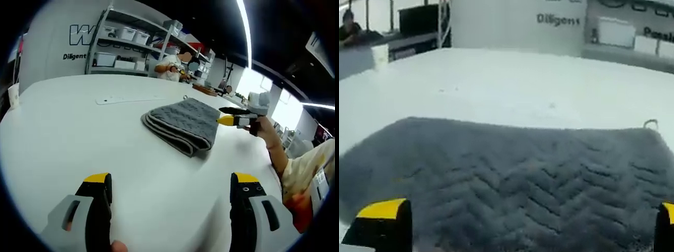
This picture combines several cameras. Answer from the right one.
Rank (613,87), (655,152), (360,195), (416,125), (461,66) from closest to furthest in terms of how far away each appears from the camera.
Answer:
(360,195) → (655,152) → (416,125) → (613,87) → (461,66)

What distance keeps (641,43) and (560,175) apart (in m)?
2.162

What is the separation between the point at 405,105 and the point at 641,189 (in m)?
0.401

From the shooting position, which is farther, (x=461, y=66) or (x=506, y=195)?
(x=461, y=66)

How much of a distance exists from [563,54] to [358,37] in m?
2.584

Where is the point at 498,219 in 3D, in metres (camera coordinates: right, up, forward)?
(-0.006, -0.066, 0.141)

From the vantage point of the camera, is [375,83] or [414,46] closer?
[375,83]

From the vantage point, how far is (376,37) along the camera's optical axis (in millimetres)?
2021

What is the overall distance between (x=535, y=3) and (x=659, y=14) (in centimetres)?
152.0

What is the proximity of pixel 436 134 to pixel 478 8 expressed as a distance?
8.687 ft

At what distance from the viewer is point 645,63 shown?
6.267 feet

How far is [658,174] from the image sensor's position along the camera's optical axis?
0.158 meters

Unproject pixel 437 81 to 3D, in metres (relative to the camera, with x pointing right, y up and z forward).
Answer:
(-0.178, 0.109, 0.521)

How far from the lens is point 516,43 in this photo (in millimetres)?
2551

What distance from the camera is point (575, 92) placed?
451 mm

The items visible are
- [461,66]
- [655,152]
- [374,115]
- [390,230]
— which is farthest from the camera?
[461,66]

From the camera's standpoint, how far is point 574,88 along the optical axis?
0.479m

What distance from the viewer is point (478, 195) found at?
161 mm

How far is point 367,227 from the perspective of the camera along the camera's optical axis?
0.071 metres

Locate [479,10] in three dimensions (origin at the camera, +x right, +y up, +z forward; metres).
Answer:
(-0.367, 1.438, 2.425)

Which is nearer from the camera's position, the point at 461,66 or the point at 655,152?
the point at 655,152

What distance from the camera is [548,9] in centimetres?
225.3

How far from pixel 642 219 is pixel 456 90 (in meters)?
0.427
